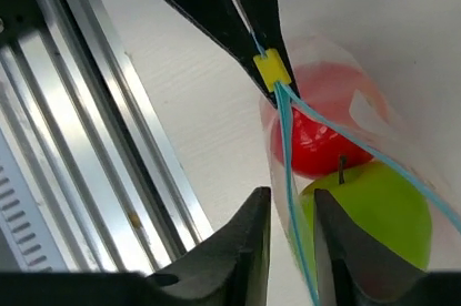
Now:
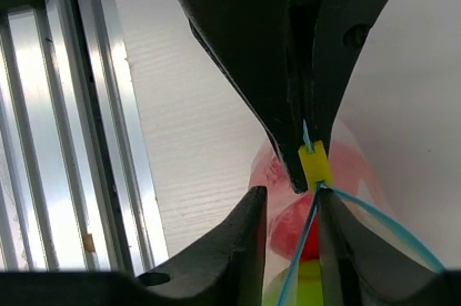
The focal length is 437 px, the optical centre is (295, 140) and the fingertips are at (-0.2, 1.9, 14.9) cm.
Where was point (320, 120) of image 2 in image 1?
[265, 27]
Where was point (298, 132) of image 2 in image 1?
[249, 42]
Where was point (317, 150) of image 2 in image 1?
[270, 56]
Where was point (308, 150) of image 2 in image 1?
[261, 56]
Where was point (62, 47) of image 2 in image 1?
[70, 56]
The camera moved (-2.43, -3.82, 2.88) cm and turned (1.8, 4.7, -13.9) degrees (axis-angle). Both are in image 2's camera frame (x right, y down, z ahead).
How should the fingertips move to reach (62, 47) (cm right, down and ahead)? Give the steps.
In image 1: (70, 56)
Lens distortion: small
Without the rotation = (70, 56) rotated by (-1.8, -4.7, 13.9) degrees = (52, 9)
Parallax in y = 9 − 47 = -38 px
Pixels from centre = 9 − 140 = -131 px
Depth = (focal length × move down − pixels from centre × move ahead) ÷ parallax = (437 × (-3.82) − (-131) × 2.88) ÷ (-38) = (-1669.34 − (-377.28)) ÷ (-38) = -1292.06 ÷ (-38) = 34.0 cm
Right of the camera ≈ -18.4 cm
Down from the camera ≈ -7.3 cm
Offset = (right, down, depth) − fingertips = (-18.4, -7.3, 34.0) − (-0.2, 1.9, 14.9) = (-18.2, -9.2, 19.1) cm
If I closed now, would that point be between the fingertips? no
